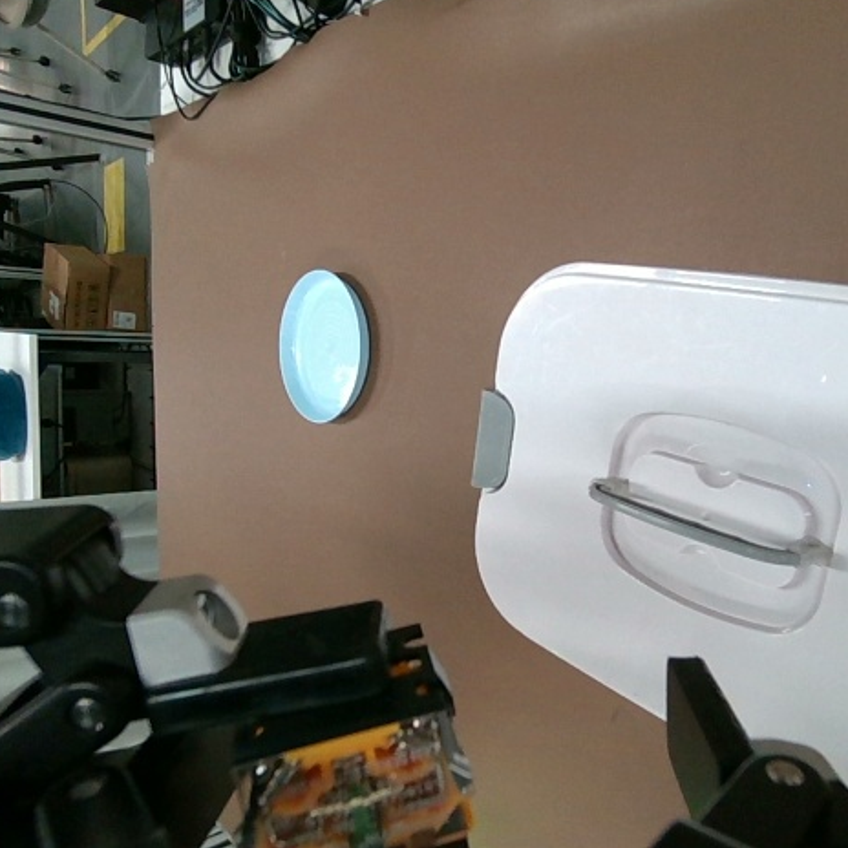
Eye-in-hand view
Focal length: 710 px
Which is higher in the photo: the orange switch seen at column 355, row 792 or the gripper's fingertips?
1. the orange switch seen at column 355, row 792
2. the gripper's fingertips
2
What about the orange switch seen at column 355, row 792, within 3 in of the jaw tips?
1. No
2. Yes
2
